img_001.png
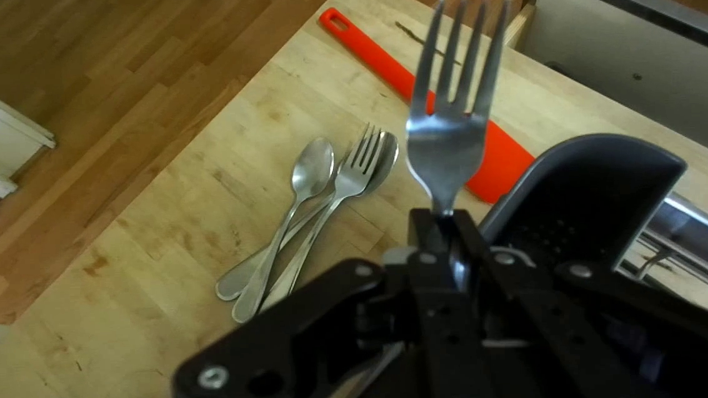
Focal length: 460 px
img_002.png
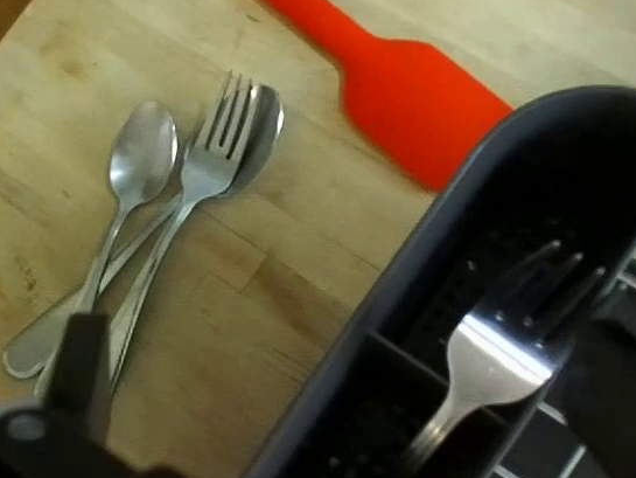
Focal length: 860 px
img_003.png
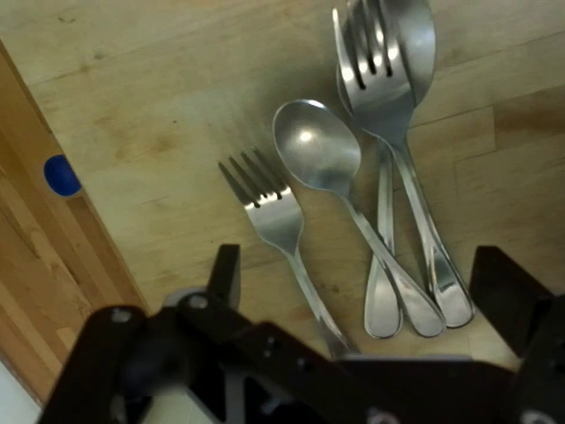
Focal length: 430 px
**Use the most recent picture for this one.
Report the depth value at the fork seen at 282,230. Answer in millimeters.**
Approximately 231 mm

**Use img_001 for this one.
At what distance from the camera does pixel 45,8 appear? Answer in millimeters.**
Approximately 1892 mm

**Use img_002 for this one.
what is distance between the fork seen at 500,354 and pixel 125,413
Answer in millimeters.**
Approximately 224 mm

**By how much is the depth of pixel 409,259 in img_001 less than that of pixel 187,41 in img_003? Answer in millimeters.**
60 mm

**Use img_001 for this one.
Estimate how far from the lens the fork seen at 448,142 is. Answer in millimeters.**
Approximately 168 mm

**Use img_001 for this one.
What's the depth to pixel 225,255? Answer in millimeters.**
Approximately 390 mm

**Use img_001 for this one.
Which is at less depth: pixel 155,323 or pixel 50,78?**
Pixel 155,323

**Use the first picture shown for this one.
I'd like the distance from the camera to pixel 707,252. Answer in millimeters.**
Approximately 247 mm

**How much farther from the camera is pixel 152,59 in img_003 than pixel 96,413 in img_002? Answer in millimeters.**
65 mm

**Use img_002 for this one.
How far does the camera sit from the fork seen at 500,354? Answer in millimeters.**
Approximately 248 mm

